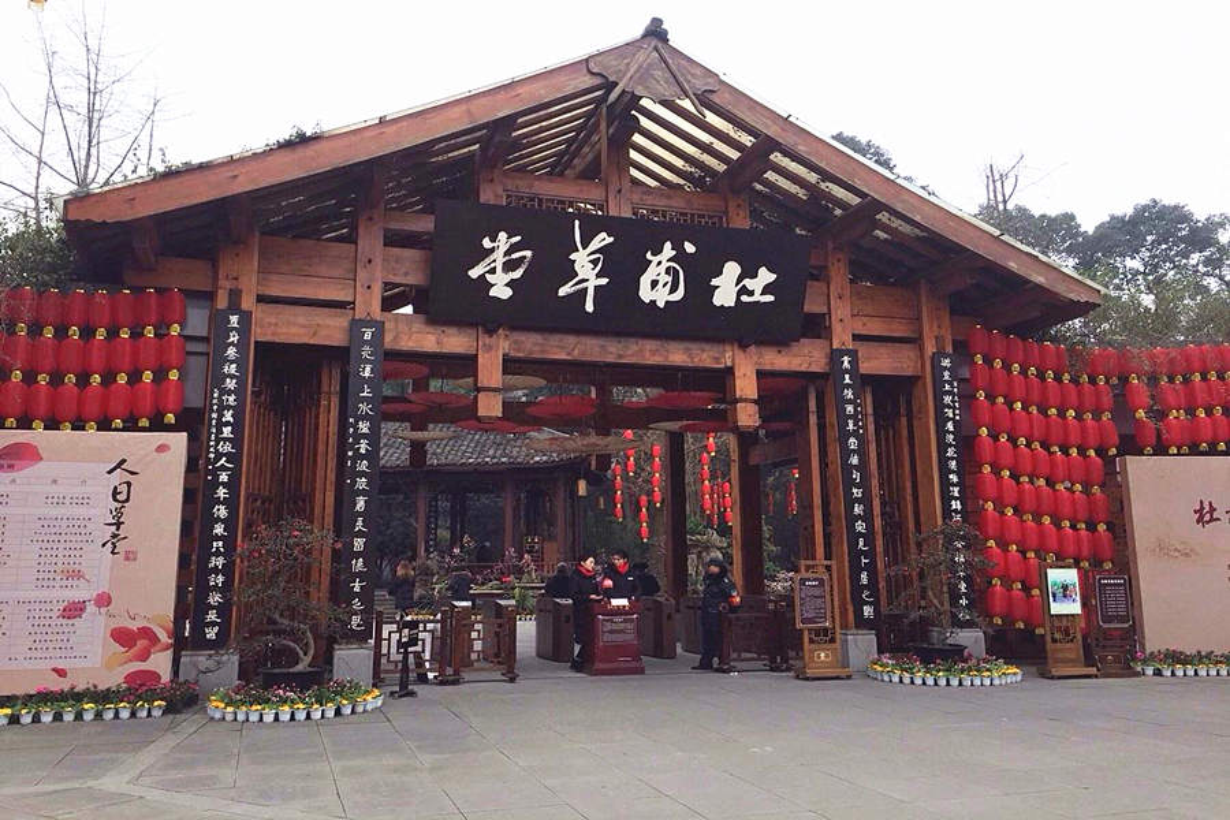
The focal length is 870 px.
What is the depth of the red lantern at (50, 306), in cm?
838.3
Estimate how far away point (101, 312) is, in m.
8.531
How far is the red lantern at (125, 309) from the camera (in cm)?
855.5
